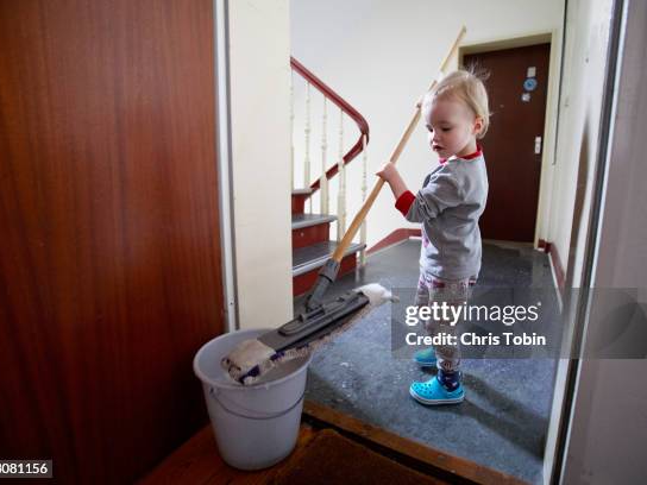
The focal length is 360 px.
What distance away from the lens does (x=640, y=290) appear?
53 centimetres

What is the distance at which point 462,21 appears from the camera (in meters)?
3.10

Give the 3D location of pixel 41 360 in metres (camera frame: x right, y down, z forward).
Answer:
(-0.45, 0.19, 0.58)

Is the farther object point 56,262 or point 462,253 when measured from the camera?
point 462,253

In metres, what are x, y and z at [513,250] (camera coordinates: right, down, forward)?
(1.57, 0.06, 2.99)

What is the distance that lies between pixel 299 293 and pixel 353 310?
0.98 m

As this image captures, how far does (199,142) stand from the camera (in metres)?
0.83

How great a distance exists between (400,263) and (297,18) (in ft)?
9.14

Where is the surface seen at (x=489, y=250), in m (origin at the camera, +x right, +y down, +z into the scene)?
(1.38, 0.06, 2.99)

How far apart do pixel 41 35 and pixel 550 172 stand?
130 inches

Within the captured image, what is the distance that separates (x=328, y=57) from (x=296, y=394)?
3.65 metres

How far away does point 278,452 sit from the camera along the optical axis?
0.82 m

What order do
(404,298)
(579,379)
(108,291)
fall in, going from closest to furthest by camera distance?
(579,379)
(108,291)
(404,298)

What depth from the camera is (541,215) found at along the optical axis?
3.01 metres

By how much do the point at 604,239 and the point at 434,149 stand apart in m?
0.58

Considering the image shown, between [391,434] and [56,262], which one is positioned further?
[391,434]

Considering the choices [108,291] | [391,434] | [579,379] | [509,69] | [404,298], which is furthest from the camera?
[509,69]

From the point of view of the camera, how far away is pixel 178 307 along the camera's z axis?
32.7 inches

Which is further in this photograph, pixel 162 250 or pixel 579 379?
pixel 162 250

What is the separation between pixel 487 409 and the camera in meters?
1.03

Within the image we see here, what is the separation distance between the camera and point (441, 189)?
3.17 feet

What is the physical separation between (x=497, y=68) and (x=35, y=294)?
3.60 m

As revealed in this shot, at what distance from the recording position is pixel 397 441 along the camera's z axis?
889 mm
